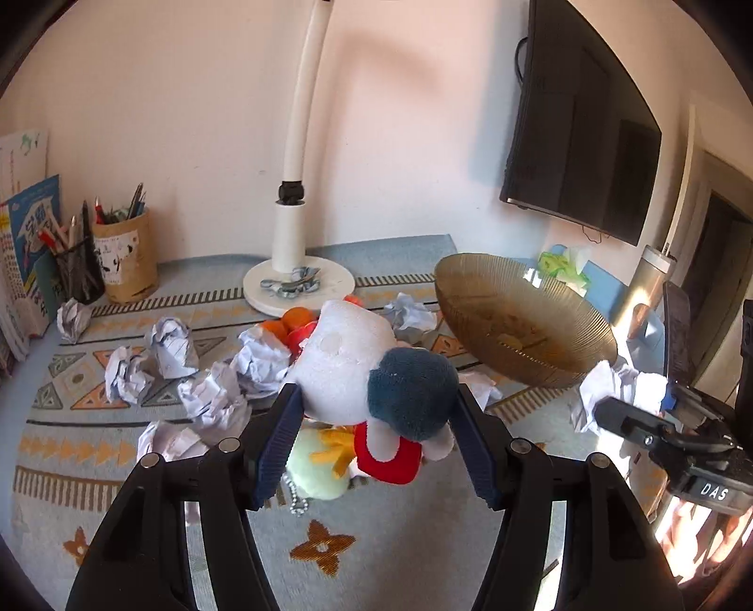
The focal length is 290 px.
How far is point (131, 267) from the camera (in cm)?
28.9
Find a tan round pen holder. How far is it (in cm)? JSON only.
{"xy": [129, 257], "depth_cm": 28.2}
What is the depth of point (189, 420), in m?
0.204
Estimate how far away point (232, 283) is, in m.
0.393
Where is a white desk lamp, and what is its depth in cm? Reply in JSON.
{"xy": [288, 246], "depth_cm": 38.6}
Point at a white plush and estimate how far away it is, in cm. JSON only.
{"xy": [351, 338], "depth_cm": 11.8}
